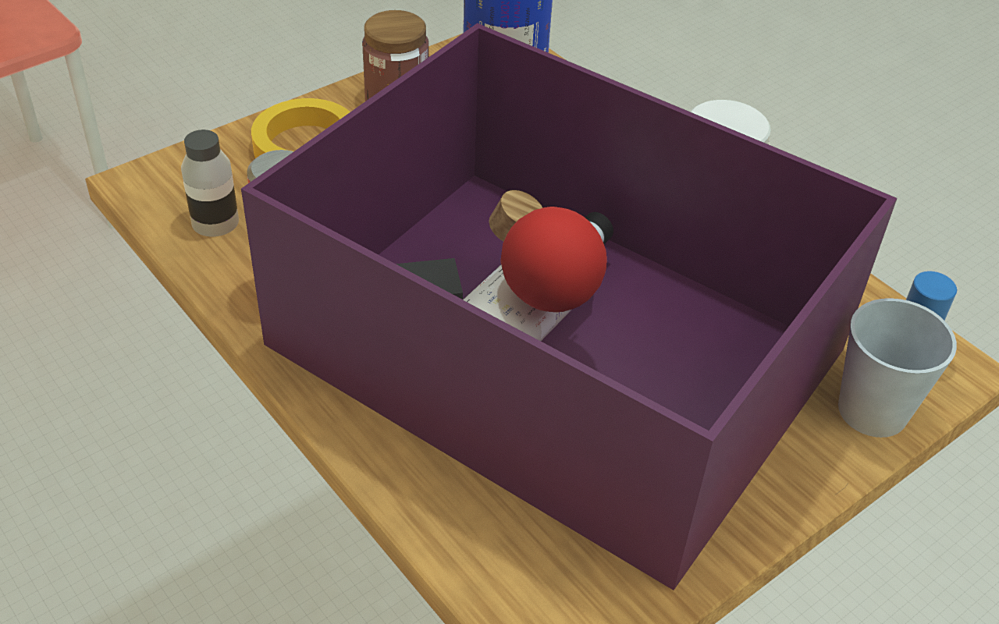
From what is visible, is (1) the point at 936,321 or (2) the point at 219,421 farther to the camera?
(2) the point at 219,421

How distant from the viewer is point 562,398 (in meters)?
0.80

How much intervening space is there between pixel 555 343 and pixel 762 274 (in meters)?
0.19

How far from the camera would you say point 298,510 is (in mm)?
2010

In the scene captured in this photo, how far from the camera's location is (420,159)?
3.526ft

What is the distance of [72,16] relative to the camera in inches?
121.28

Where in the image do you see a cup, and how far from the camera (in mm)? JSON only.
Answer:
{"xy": [897, 343], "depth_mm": 964}

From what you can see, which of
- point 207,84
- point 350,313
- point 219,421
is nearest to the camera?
point 350,313

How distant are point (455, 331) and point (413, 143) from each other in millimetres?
282

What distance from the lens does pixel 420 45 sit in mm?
1190

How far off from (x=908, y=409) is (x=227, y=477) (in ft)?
4.56

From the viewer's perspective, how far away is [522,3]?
1131mm

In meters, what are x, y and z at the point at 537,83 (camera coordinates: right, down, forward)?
(0.034, -0.204, 1.054)

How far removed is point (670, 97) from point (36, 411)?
1.65 m

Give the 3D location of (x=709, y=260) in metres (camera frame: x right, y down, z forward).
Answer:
(0.187, -0.046, 1.053)

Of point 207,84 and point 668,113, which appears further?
point 207,84

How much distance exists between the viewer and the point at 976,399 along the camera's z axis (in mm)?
993

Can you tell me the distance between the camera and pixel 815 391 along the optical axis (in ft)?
3.26
